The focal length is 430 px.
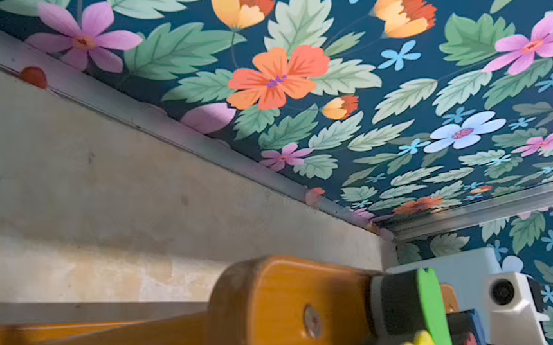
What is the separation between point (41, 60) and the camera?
253mm

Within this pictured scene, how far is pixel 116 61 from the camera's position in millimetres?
284

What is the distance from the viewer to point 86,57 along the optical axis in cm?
27.4

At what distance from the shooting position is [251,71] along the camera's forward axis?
32.4 cm

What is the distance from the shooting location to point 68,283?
0.21m

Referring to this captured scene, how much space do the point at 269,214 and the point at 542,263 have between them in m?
0.60

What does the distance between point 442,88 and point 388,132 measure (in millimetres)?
75

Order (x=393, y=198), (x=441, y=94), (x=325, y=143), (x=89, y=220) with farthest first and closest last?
1. (x=393, y=198)
2. (x=325, y=143)
3. (x=441, y=94)
4. (x=89, y=220)

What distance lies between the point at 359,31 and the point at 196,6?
11.7cm

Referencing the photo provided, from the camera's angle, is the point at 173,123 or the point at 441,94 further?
the point at 441,94

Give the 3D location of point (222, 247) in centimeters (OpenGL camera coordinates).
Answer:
(-4.3, -5.5, -33.0)

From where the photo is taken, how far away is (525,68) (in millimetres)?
398

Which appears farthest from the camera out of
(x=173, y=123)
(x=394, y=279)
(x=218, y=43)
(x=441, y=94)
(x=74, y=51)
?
(x=441, y=94)

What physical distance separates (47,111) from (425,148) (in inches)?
16.66

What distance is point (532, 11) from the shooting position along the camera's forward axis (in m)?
0.33

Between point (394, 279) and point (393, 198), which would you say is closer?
point (394, 279)

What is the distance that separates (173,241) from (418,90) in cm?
25.6

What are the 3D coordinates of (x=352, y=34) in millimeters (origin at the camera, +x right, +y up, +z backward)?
(53, 89, -312)

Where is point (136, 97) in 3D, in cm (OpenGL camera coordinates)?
(-10.3, 5.0, -32.1)

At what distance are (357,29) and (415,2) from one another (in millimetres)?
40

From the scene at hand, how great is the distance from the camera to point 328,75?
350mm

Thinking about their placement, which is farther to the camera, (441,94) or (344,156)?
(344,156)

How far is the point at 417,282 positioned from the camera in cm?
14.0
